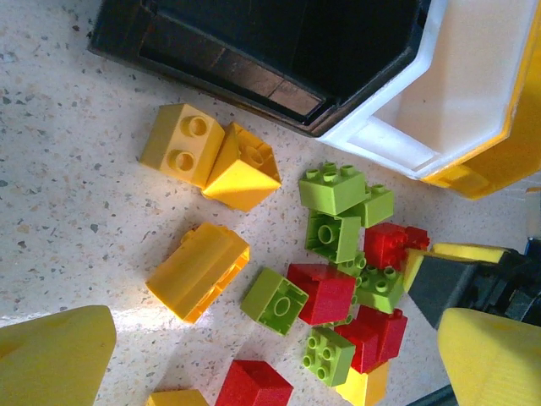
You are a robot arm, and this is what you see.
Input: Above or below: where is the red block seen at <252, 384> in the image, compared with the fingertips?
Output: Below
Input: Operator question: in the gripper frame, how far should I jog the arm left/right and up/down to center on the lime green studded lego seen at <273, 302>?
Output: Left: 0.1cm; down: 7.7cm
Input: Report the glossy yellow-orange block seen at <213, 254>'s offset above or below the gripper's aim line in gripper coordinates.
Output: Down: 2.3cm
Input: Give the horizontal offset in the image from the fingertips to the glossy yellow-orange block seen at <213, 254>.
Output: Left: 3.0cm
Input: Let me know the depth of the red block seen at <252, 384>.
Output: 20.4cm
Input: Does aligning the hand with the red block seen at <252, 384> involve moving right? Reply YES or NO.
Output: NO
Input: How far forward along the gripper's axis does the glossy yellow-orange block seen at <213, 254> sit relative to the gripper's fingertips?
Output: 6.4cm
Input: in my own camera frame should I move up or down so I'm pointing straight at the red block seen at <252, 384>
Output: Down
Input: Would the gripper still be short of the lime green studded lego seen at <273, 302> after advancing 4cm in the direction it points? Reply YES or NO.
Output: YES
